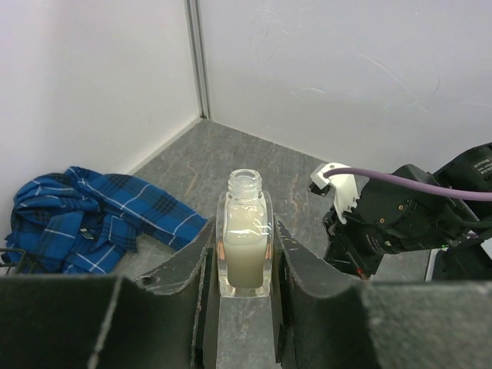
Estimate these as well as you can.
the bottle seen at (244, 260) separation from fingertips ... 1.8 inches
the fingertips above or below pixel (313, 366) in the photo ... above
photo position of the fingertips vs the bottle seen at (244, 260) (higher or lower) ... higher
